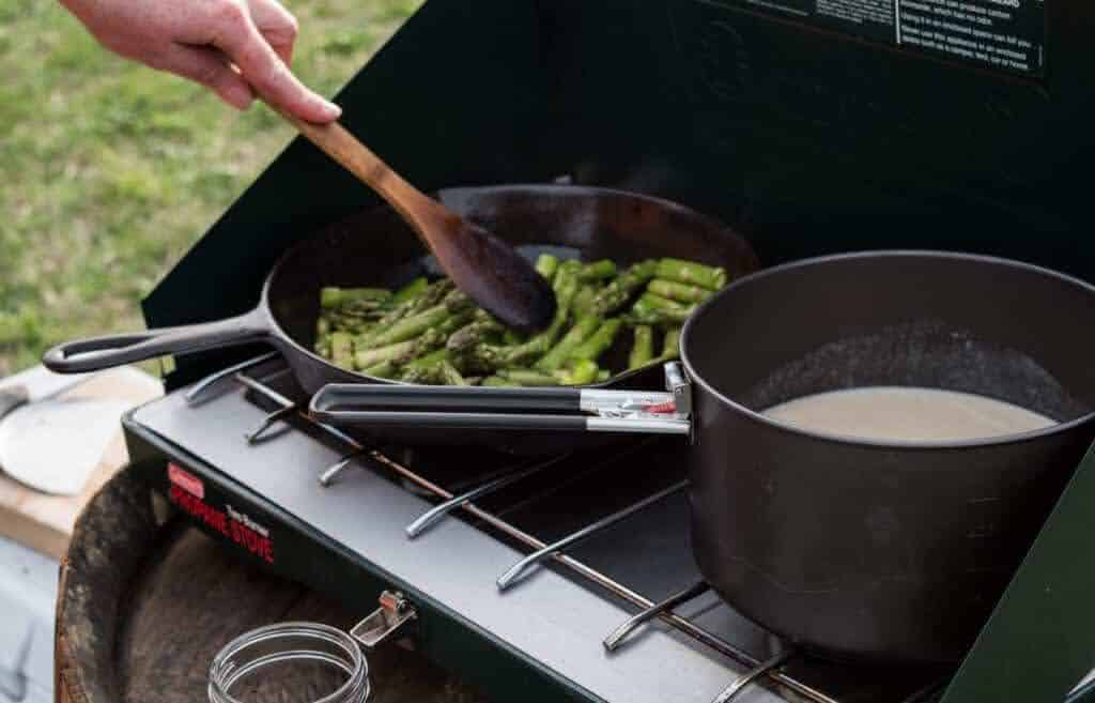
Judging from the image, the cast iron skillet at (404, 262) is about 1.2 ft long.
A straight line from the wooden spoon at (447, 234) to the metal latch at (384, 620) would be 0.8 ft long.
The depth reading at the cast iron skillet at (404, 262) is 4.3 ft.
